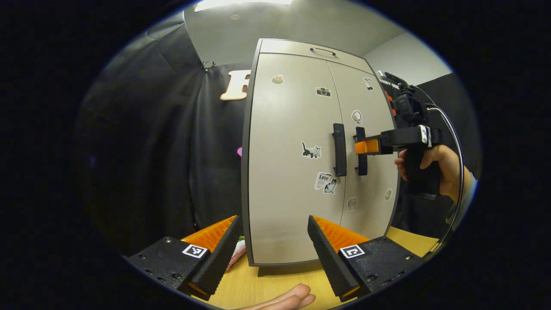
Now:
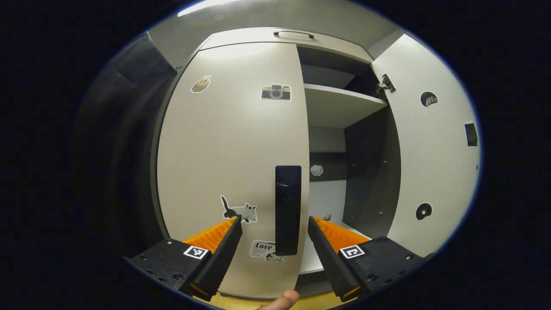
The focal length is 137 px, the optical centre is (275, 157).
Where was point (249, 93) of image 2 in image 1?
[309, 90]
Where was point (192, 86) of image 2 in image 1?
[271, 80]
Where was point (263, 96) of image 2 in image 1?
[317, 93]
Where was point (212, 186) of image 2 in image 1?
[296, 136]
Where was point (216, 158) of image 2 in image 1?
[298, 121]
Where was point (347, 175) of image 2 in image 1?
hidden
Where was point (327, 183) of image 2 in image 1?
hidden
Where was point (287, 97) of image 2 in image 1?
[329, 95]
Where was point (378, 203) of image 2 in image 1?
hidden
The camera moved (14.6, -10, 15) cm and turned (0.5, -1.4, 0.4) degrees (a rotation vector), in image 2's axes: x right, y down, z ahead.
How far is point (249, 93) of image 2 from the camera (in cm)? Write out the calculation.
Same point in image 1: (309, 90)
Lens distortion: too large to triangulate
Depth by eye ~ 19.2 cm
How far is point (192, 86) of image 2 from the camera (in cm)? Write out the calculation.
Same point in image 1: (271, 80)
Lens distortion: too large to triangulate
Depth by eye ~ 18.9 cm
